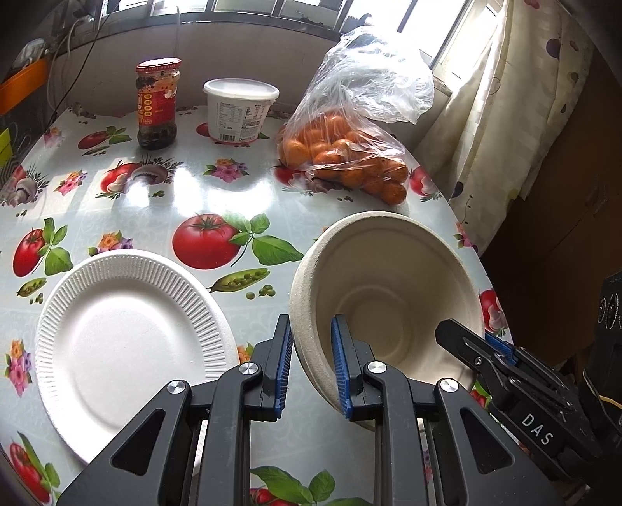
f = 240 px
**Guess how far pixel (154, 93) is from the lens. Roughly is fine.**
About 8 inches from the camera.

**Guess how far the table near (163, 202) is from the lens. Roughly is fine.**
About 9 inches from the camera.

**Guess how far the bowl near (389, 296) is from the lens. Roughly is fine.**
About 7 inches from the camera.

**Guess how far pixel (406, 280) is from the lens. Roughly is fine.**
About 7 inches from the camera.

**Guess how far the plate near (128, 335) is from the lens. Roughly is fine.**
About 5 inches from the camera.

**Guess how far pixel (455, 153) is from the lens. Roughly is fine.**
About 20 inches from the camera.

